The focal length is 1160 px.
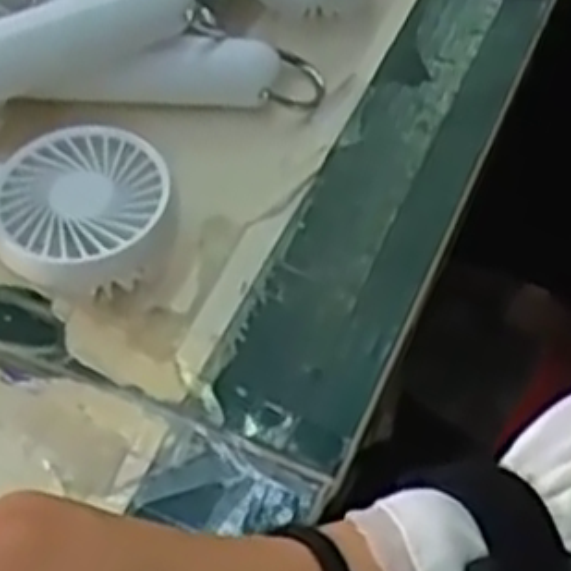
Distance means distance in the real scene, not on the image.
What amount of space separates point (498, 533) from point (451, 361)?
0.837 meters

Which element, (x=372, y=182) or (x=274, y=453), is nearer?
(x=274, y=453)

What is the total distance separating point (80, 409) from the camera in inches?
14.31

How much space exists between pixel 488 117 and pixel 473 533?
0.190 m

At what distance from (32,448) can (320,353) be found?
0.092 m

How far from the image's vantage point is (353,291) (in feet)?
1.269

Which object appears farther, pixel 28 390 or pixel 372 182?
pixel 372 182

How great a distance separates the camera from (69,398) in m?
0.365

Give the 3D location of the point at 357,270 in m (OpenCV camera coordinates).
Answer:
(0.024, -0.005, 0.391)

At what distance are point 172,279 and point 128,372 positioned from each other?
3.6cm

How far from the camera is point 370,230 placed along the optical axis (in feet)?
1.317

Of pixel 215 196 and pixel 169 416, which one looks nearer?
pixel 169 416

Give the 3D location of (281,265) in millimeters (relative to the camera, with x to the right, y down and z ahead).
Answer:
(-1, -7, 390)

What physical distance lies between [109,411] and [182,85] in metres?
0.121

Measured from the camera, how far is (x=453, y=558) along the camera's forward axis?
0.967ft

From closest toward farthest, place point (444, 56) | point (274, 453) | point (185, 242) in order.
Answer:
point (274, 453), point (185, 242), point (444, 56)

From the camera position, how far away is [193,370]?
37.0cm

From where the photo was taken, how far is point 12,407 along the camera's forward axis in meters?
0.363

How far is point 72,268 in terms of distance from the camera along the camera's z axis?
357 millimetres

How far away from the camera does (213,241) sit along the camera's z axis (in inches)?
15.62

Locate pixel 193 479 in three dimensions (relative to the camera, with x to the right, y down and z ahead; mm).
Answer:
(-27, 57, 353)

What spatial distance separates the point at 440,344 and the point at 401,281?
0.755m

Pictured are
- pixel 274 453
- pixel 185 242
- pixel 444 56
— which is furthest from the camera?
pixel 444 56
